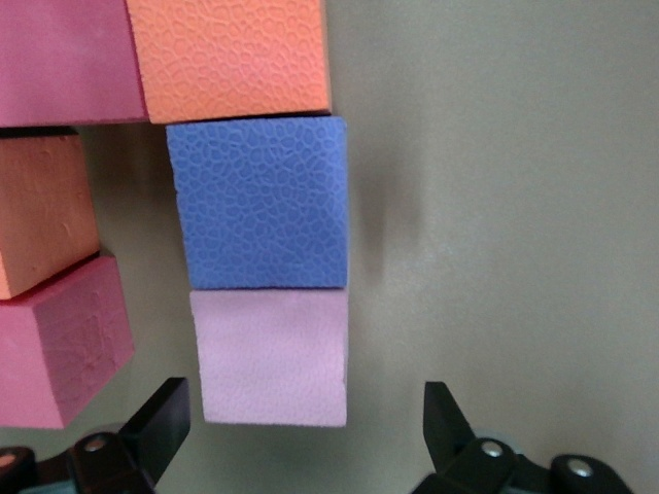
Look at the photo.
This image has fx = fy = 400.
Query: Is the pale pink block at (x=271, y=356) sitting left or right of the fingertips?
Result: left
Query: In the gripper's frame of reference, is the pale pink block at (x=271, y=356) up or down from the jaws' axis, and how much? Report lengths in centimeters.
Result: Looks like 2 cm up.
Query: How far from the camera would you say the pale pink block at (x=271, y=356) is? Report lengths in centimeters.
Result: About 15 cm.
